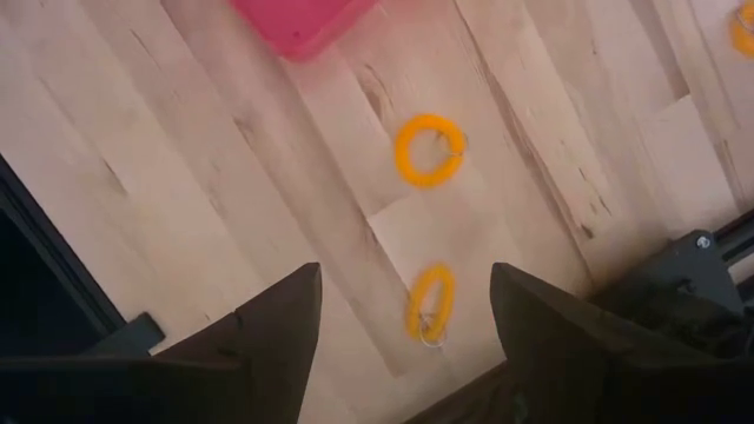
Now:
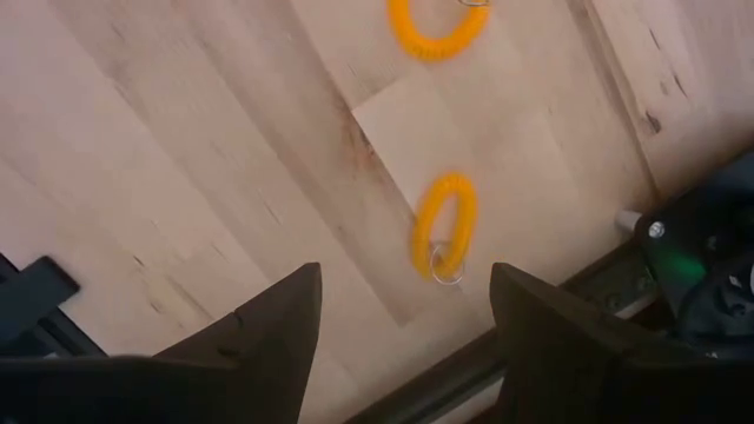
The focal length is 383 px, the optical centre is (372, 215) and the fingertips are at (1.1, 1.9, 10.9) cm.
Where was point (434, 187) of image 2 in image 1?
[424, 272]
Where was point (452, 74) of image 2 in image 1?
[438, 196]
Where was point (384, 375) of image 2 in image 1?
[383, 417]
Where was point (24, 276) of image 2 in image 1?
[129, 326]
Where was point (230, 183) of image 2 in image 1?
[277, 265]
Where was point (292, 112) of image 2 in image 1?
[325, 219]
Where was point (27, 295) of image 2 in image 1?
[129, 340]
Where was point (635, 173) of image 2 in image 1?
[575, 268]
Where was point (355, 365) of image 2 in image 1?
[359, 408]
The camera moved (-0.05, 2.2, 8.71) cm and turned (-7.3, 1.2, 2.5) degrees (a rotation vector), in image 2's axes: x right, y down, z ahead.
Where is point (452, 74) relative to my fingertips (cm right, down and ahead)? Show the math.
Match in image 1: (438, 196)
Lens distortion: small
Corrected for the turn = (438, 196) rotated by (7.3, -1.2, -2.5) degrees = (429, 144)
Parallax in y = 144 − 74 = 70 px
Pixels from centre = 144 − 215 = -71 px
Depth = (focal length × move down − pixels from centre × move ahead) / parallax = (383 × 2.2 − (-71) × 8.71) / 70 = (842.6 − (-618.41)) / 70 = 1461.01 / 70 = 20.9 cm
Right of the camera = (x − centre x) × depth / focal length = (452 − 372) × 20.9 / 383 = 4.4 cm
Down from the camera = (y − centre y) × depth / focal length = (74 − 215) × 20.9 / 383 = -7.7 cm
From the fingertips = (right, down, depth) − fingertips = (4.4, -7.7, 20.9) − (1.1, 1.9, 10.9) = (3.3, -9.6, 10.0) cm
If I closed now, would that point be between the fingertips? no
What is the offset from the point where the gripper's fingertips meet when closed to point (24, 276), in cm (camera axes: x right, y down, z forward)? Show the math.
Match in image 1: (129, 326)
Lens distortion: small
Corrected for the turn = (129, 326) rotated by (7.3, -1.2, -2.5) degrees = (129, 286)
Parallax in x = 129 − 24 = 105 px
Pixels from centre = 129 − 372 = -243 px
Depth = (focal length × move right − pixels from centre × move ahead) / parallax = (383 × (-0.05) − (-243) × 8.71) / 105 = (-19.15 − (-2116.53)) / 105 = 2097.38 / 105 = 20.0 cm
Right of the camera ≈ -18.4 cm
Down from the camera ≈ 3.2 cm
From the fingertips = (right, down, depth) − fingertips = (-18.4, 3.2, 20.0) − (1.1, 1.9, 10.9) = (-19.5, 1.3, 9.1) cm
If I closed now, would that point be between the fingertips? no
